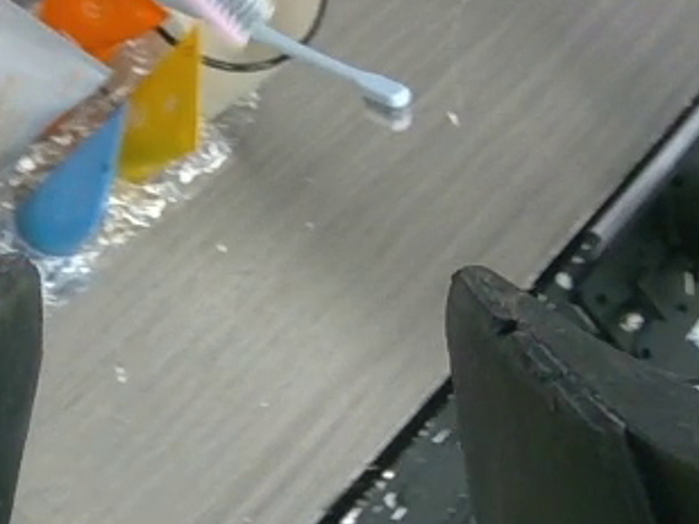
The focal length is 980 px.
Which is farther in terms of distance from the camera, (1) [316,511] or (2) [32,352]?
(1) [316,511]

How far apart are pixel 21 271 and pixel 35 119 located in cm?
20.6

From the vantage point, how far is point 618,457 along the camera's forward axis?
82 millimetres

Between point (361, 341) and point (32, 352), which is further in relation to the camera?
point (361, 341)

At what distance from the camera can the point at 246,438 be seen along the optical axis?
47.6 cm

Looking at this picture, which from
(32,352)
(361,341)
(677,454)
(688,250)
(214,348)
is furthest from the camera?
(688,250)

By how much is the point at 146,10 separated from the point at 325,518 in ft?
0.895

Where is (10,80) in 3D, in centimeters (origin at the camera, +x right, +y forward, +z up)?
(-11.1, 30.8, 5.9)

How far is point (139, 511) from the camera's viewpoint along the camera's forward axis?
0.448 m

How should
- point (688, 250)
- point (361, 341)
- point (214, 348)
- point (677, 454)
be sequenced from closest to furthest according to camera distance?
point (677, 454) < point (214, 348) < point (361, 341) < point (688, 250)

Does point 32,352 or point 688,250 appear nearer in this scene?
point 32,352

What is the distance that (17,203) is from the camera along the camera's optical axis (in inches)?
14.21

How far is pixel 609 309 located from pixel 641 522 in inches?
20.05

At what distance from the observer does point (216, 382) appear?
0.473 meters

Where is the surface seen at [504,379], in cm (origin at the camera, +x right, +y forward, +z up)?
(1.7, 11.5, -1.3)

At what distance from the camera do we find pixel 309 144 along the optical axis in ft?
1.687

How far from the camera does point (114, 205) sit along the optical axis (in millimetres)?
382

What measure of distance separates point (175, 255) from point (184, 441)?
0.087 metres

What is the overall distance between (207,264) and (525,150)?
0.207 meters

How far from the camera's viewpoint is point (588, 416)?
0.089 metres

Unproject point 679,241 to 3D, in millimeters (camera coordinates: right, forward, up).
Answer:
(190, 591, 14)

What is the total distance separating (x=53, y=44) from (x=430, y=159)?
0.959ft

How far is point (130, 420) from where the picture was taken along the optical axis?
1.481 ft
